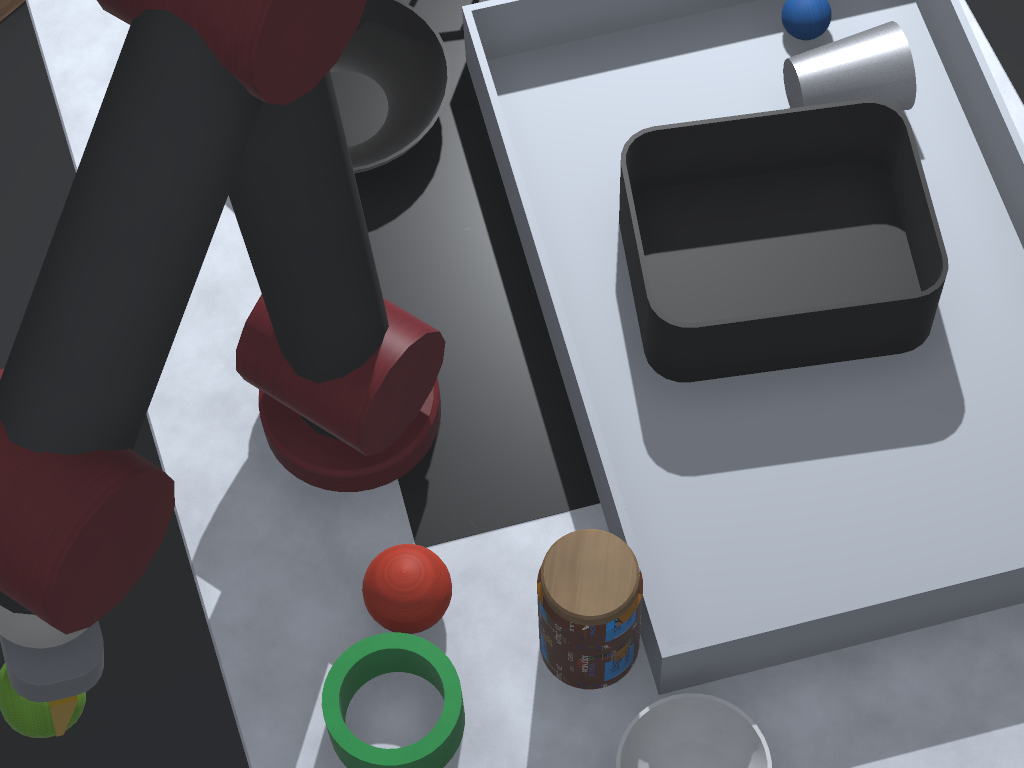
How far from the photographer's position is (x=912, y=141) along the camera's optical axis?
1.707 metres

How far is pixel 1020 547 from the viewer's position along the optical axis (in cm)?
163.3

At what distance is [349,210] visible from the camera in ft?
4.582

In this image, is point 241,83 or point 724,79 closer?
point 241,83

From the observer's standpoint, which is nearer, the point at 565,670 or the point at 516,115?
the point at 565,670

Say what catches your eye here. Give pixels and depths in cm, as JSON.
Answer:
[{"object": "cup", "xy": [854, 70], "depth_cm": 176.7}, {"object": "jar", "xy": [589, 608], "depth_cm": 147.7}]

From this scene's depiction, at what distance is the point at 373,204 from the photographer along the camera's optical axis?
180.0 centimetres

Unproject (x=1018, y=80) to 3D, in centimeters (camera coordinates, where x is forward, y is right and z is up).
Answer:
(298.4, 70.1, 42.0)

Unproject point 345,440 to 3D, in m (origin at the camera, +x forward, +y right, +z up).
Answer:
(1.601, -0.124, -0.042)

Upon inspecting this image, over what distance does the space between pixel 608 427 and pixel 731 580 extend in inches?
6.26

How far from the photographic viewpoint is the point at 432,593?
1571 mm

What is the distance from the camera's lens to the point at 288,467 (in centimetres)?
167.2

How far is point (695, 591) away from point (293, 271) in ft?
1.364

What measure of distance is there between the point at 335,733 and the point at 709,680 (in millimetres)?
278

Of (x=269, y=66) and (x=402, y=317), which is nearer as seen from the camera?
(x=269, y=66)

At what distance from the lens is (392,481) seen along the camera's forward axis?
1672mm

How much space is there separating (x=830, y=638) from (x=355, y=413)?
384 mm

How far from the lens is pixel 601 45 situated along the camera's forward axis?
6.130 feet
